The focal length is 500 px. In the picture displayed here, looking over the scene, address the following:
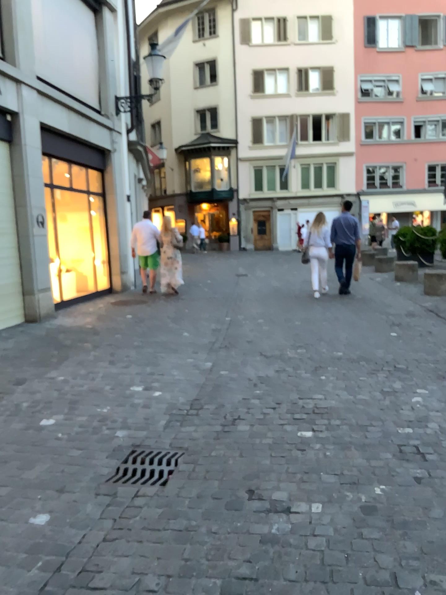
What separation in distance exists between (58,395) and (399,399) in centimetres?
277

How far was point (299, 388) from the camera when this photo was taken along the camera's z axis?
422cm

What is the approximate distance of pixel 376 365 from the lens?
4.73 metres

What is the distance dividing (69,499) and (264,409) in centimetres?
164

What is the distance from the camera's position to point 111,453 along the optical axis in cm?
316

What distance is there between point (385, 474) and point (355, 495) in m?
0.29

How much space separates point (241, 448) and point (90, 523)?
1.07m

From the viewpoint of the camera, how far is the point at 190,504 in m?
2.52

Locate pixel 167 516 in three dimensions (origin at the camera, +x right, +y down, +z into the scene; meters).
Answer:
(-0.27, 1.09, 2.42)

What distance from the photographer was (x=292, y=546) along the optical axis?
2.12 meters

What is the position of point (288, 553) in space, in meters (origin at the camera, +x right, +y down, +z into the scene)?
(0.27, 1.09, 2.08)

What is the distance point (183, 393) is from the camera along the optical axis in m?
4.28

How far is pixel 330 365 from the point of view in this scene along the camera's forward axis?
4.82 metres

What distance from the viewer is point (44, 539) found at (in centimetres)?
228

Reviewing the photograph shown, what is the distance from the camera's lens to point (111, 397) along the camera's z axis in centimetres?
418

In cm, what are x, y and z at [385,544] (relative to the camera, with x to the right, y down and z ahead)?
(69, 107, 211)
